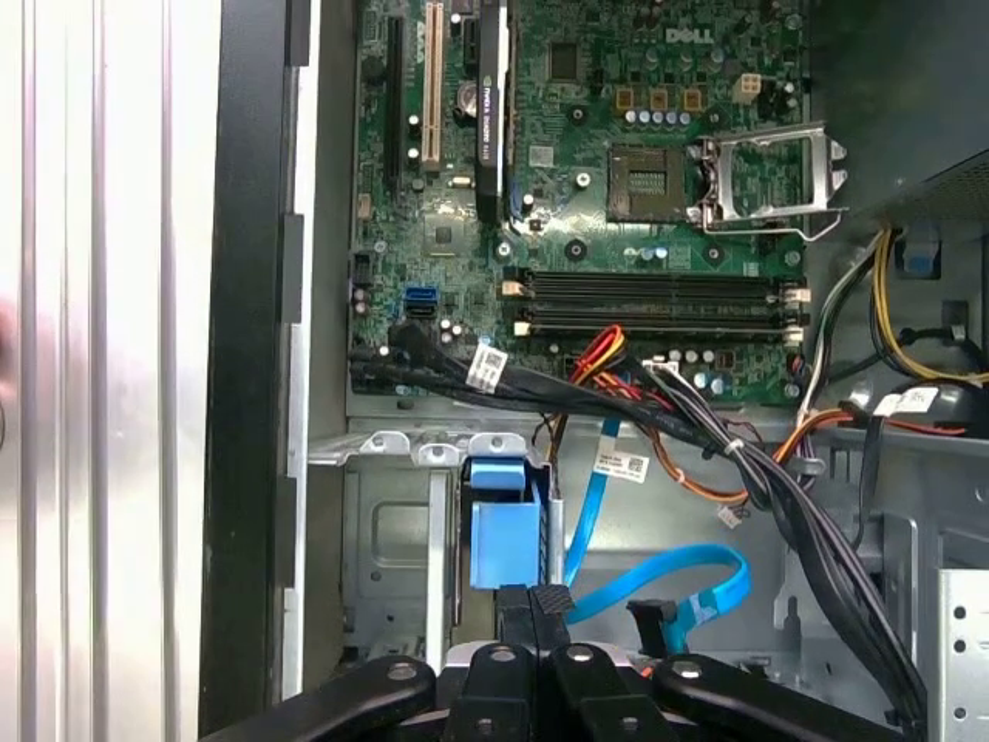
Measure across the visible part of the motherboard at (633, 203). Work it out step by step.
Actual span ≈ 24.0 cm
Endpoints: (354, 203), (798, 203)
Span in pixels = 798 - 354 = 444 px
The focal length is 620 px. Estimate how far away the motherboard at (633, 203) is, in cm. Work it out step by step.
Distance = focal length × actual span / span in pixels = 620 × 24.0 / 444 = 33.5 cm
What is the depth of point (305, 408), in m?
0.18
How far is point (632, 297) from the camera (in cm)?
32.2
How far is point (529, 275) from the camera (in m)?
0.32
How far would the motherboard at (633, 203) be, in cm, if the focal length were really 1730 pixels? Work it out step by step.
Distance = focal length × actual span / span in pixels = 1730 × 24.0 / 444 = 93.5 cm
